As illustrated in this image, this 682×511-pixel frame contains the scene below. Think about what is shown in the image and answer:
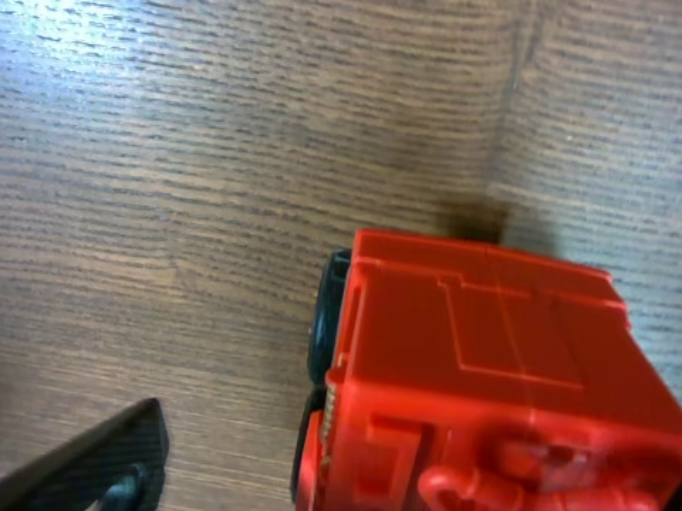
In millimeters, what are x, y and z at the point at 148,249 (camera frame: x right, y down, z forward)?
(-51, -2, 128)

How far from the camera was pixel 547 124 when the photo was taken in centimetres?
10.0

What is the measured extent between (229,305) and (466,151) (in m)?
0.076

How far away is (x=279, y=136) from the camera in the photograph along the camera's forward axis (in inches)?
4.32

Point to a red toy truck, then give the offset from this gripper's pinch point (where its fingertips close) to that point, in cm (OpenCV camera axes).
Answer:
[485,383], offset (0.9, -1.9, -3.9)

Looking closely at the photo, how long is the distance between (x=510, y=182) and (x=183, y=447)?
0.443 ft

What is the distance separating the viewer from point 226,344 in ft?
0.454

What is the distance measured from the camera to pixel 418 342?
0.201ft

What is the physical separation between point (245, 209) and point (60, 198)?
4.8 centimetres

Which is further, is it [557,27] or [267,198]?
[267,198]

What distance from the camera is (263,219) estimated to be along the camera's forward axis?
11.9cm

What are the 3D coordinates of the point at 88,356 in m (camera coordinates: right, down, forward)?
(-0.077, 0.031, 0.147)

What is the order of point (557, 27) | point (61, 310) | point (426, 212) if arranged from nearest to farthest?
point (557, 27), point (426, 212), point (61, 310)

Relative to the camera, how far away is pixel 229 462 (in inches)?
6.31

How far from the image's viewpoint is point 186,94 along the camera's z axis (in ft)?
0.357

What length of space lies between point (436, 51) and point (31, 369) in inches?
5.99

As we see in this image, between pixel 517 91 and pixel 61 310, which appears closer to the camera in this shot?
pixel 517 91

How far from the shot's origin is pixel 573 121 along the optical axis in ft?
0.324
